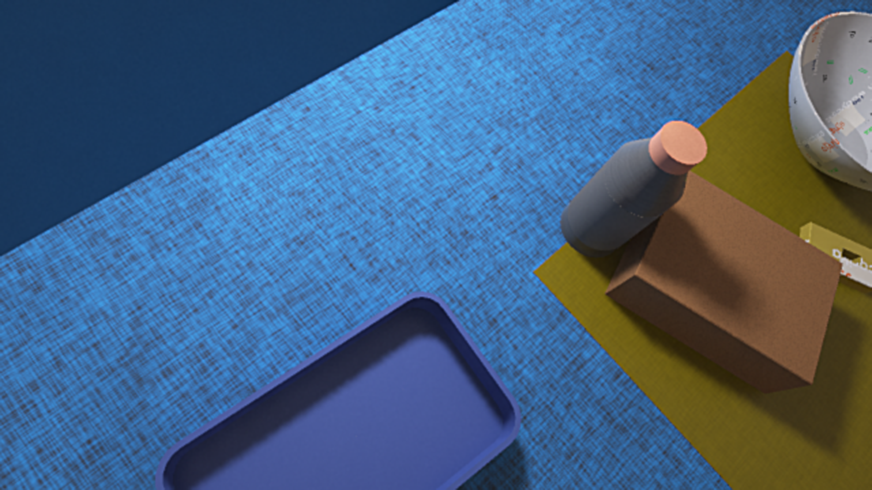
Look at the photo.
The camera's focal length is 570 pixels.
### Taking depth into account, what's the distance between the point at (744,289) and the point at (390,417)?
10.4 in.

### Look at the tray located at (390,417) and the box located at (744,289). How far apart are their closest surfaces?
4.6 in.

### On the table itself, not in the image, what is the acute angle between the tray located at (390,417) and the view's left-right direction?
36 deg.

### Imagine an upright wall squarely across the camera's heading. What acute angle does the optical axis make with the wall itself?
25 deg.

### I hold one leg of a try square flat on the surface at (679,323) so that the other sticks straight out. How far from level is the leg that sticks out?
0 deg.

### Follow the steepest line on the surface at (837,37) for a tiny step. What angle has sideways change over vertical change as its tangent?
33 deg.

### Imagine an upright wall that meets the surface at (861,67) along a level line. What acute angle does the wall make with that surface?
40 deg.

